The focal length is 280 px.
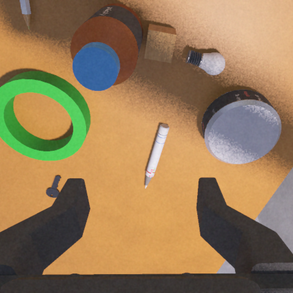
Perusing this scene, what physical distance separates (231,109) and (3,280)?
0.816 ft

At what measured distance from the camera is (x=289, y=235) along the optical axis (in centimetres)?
76.0

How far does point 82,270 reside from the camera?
0.526 meters

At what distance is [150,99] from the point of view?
321 millimetres

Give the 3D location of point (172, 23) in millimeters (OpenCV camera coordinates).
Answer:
(26, -122, 274)

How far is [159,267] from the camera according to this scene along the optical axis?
1.677 ft

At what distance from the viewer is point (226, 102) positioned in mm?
292

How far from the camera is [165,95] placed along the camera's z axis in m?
0.318

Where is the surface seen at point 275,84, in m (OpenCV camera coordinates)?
(0.145, -0.069, 0.303)

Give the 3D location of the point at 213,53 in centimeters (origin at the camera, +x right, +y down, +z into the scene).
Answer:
(6.8, -9.4, 27.6)

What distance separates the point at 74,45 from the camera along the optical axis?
0.207m

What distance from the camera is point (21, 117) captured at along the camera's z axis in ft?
1.130

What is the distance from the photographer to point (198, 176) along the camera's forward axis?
38.4 centimetres
